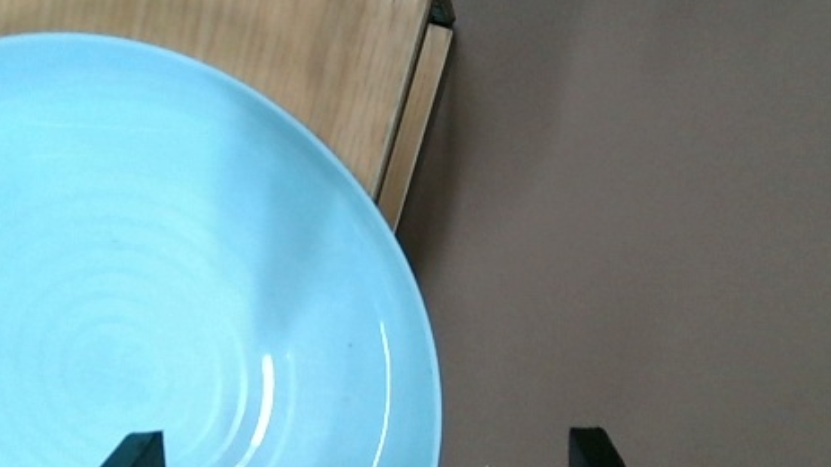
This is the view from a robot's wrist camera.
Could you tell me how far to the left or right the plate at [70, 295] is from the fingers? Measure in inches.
3.2 inches to the left
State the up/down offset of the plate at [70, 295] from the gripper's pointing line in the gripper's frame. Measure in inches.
1.1 inches up
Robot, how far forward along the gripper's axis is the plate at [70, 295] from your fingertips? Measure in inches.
1.1 inches
